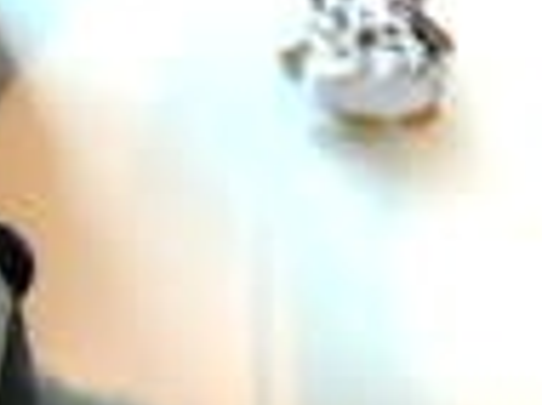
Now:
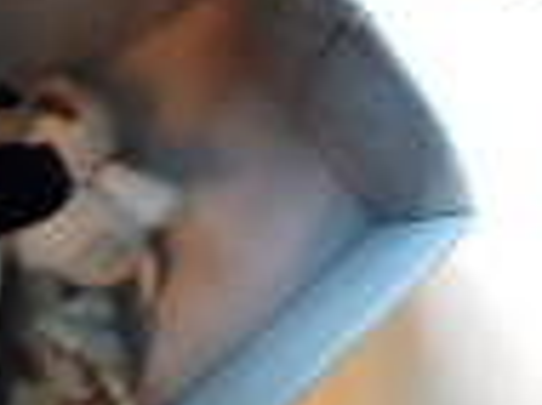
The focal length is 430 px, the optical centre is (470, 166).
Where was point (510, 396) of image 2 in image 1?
[245, 282]
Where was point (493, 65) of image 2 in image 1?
out of view
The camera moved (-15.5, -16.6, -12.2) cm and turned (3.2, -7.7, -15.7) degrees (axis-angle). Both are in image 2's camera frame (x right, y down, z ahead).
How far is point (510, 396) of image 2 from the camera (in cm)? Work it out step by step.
Same point in image 1: (245, 282)
Lens distortion: too large to triangulate
Depth ≈ 36.9 cm
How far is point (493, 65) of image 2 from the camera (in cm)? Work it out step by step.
Same point in image 1: out of view, so can't triangulate
Depth ≈ 42.5 cm
